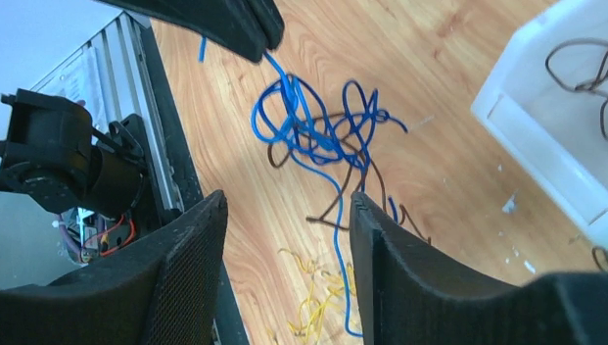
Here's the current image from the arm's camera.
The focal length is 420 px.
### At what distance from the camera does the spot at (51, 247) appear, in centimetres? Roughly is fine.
50 centimeters

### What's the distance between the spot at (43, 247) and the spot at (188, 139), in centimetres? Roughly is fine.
23 centimeters

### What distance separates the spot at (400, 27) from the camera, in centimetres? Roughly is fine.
38 centimeters

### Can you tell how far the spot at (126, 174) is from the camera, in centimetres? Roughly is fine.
43 centimeters

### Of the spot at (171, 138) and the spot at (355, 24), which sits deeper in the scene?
the spot at (171, 138)

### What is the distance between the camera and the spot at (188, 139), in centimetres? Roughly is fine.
46 centimeters

